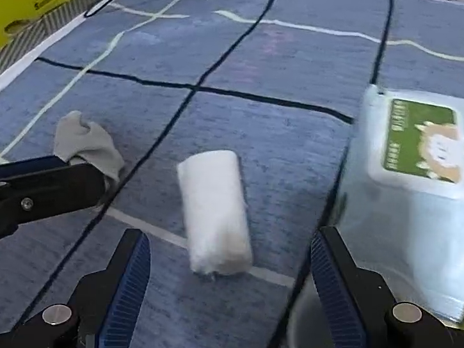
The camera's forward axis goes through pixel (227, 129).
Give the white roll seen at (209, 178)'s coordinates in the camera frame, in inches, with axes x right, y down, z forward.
[-0.5, 1.3, 11.4]

